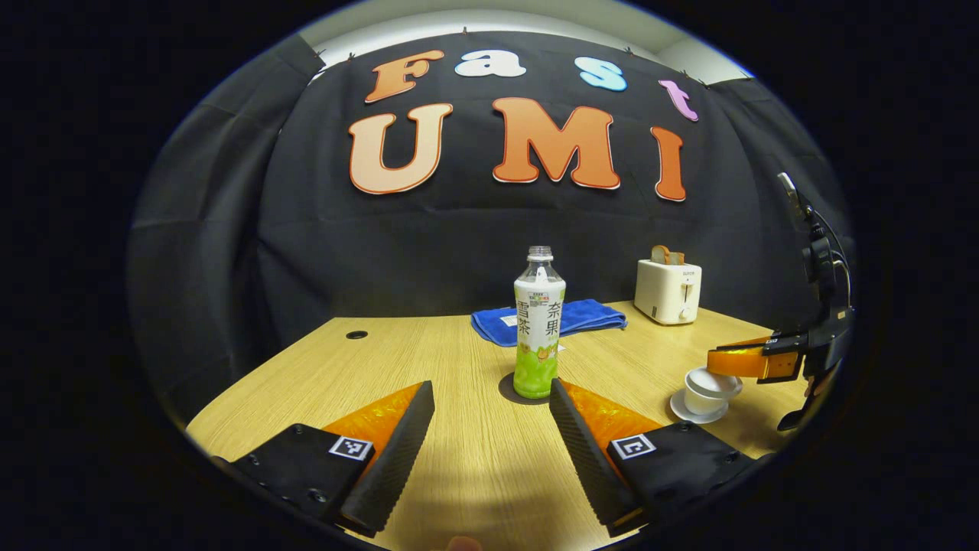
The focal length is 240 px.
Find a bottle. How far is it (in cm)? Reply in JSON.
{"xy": [538, 285], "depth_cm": 26.9}
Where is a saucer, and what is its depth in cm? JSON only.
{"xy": [674, 400], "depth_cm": 20.5}
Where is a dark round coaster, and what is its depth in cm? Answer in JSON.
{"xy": [508, 391], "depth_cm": 32.1}
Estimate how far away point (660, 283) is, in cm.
51.7
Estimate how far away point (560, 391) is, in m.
0.128
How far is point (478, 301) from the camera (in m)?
0.685
